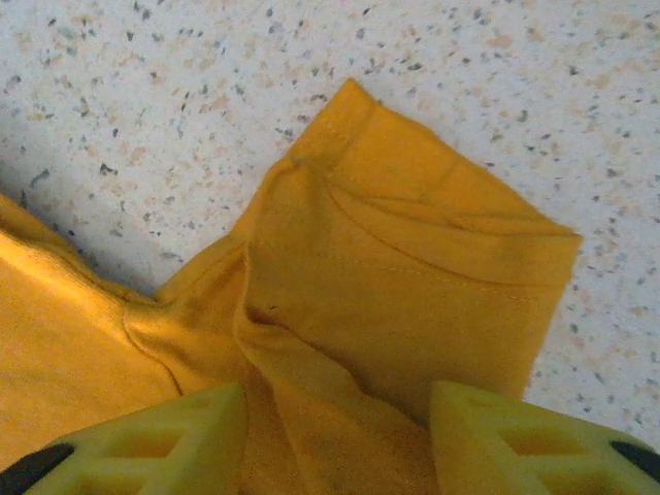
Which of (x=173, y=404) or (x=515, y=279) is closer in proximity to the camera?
(x=173, y=404)

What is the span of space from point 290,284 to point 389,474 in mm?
53

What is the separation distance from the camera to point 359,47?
0.374 ft

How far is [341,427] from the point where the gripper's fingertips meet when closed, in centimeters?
0.9

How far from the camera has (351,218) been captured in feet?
0.352

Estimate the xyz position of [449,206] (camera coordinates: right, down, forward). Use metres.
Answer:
(0.032, -0.012, 0.109)

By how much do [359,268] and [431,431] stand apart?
0.043 m

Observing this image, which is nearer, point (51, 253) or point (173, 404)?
point (173, 404)

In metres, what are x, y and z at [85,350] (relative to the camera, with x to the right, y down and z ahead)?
(-0.064, 0.025, 0.103)

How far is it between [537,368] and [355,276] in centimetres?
5.6

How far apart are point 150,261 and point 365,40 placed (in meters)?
0.086

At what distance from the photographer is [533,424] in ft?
0.232

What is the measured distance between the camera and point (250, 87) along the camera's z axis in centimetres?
11.3

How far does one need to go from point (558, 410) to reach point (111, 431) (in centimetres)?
10.8

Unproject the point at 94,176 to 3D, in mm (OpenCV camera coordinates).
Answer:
(-65, -21, 110)

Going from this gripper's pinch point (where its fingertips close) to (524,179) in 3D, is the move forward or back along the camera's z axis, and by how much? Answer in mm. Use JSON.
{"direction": "forward", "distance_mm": 20}

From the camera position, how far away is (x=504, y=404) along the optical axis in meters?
0.076

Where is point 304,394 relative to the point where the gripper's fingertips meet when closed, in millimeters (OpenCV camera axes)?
(-8, 0, 4)

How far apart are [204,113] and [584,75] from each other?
0.109 metres

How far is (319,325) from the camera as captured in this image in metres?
0.104

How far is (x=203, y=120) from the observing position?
112mm

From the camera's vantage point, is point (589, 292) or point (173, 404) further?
point (589, 292)

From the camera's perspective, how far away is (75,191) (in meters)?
0.110

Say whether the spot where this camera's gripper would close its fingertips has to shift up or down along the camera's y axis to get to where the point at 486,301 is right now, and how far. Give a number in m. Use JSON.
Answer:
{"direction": "up", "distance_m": 0.021}

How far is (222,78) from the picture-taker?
0.370 ft
